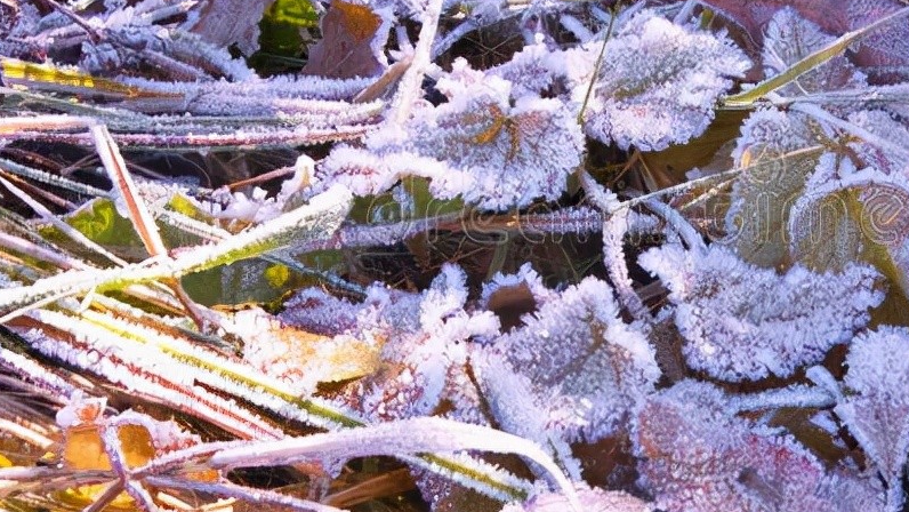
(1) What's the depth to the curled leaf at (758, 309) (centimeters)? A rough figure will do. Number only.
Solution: 30
